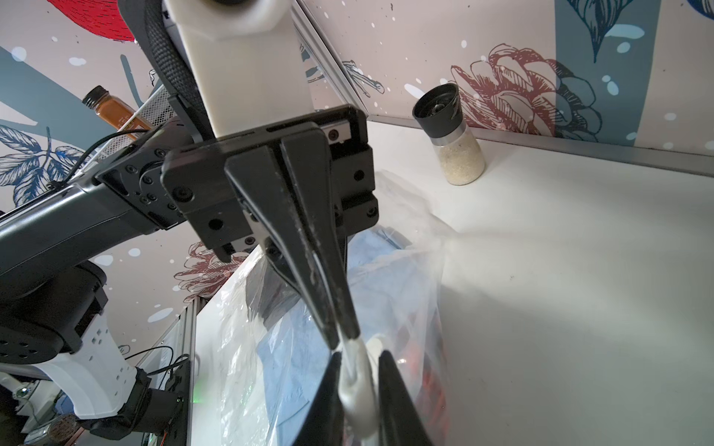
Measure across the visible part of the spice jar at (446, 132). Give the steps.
True span ≈ 13.6 cm
Edge pixels: (431, 89), (465, 183)
Span in the image = √((465 - 431)² + (183 - 89)²) = 100 px
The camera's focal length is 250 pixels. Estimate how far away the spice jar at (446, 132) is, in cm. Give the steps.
Distance from the camera = focal length · true span / span in the image = 250 · 13.6 / 100 = 34.0 cm
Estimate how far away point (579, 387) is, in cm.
20.8
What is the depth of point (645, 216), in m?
0.24
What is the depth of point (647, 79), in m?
0.27
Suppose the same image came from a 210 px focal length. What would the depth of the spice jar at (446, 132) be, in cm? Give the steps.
Distance from the camera = focal length · true span / span in the image = 210 · 13.6 / 100 = 28.6 cm
